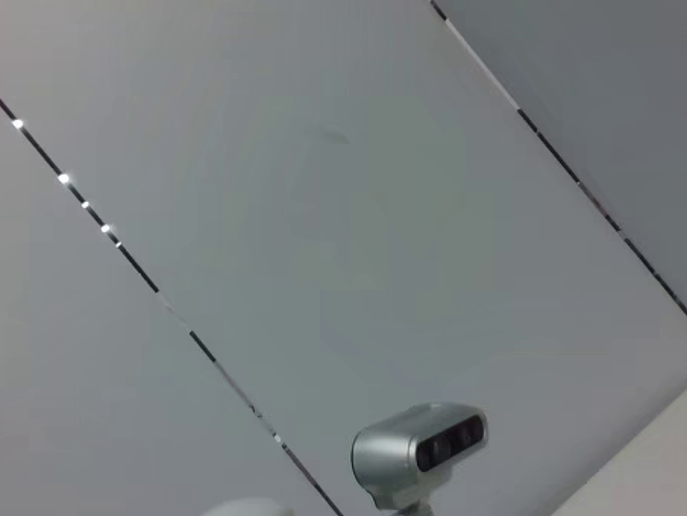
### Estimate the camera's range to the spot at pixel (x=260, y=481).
around 88.3 centimetres

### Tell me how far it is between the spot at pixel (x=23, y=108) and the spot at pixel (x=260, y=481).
around 42.4 centimetres

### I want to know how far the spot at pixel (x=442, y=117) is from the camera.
around 93.2 centimetres

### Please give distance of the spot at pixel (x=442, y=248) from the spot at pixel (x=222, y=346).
around 24.1 centimetres

